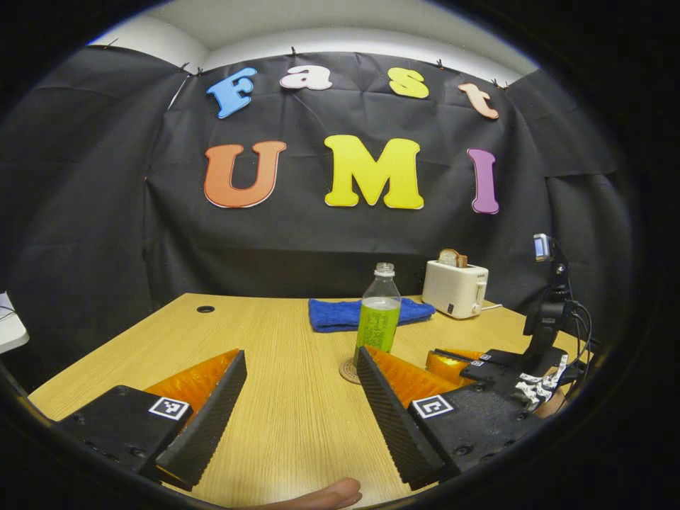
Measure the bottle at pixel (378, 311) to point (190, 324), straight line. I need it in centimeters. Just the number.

41.6

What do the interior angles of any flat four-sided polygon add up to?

They add up to 360 degrees.

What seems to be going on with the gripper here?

The open gripper seems to be getting ready to handle something on the table.

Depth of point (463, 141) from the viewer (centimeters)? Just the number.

70.4

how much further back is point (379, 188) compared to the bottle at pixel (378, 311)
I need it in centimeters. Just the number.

40.0

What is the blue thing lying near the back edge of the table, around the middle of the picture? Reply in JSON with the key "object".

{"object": "folded blue cloth"}

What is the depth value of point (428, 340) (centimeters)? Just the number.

43.0

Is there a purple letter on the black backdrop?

Yes, there is a purple letter I on the right side of the backdrop.

